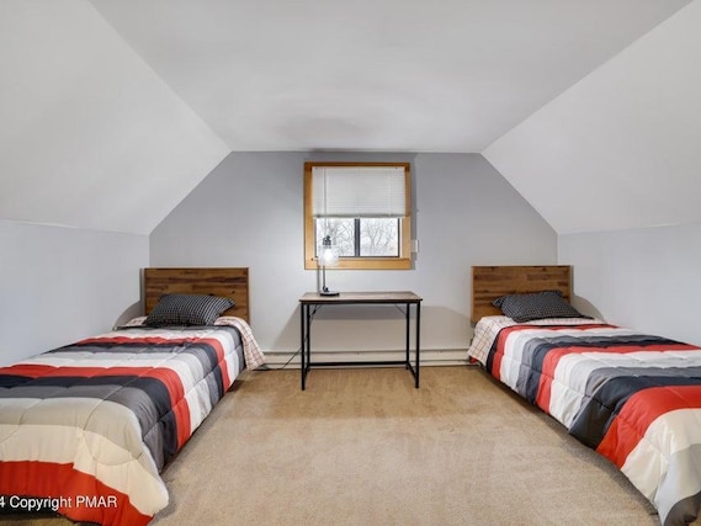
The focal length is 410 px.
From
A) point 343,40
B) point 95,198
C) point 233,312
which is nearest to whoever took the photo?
point 343,40

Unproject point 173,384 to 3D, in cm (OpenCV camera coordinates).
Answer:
(-98, 67, 227)

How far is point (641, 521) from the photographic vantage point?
1.76m

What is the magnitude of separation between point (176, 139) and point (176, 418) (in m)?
2.11

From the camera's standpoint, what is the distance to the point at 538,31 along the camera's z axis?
199cm

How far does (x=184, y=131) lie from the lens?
10.5 ft

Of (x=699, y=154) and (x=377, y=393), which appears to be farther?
(x=377, y=393)

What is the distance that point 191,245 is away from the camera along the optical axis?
410cm

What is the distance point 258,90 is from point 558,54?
180 cm

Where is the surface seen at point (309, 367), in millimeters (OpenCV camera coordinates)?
(-399, 1032, 4036)

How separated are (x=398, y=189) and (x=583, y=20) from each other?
7.70 ft

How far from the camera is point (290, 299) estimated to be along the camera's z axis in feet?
13.5

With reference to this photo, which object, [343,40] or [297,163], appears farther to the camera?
[297,163]

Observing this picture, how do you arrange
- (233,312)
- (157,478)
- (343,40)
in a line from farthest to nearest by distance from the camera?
(233,312), (343,40), (157,478)

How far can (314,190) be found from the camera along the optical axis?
4090 millimetres

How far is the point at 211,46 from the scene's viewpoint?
2.15 m

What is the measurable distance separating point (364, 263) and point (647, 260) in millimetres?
2399

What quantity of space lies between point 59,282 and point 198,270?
1256 mm

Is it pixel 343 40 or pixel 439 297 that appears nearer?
pixel 343 40

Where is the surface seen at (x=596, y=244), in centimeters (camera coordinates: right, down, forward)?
(228, -17, 376)

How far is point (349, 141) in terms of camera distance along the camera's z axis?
376 centimetres

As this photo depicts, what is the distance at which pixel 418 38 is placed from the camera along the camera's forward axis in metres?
2.07

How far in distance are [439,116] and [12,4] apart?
8.26ft
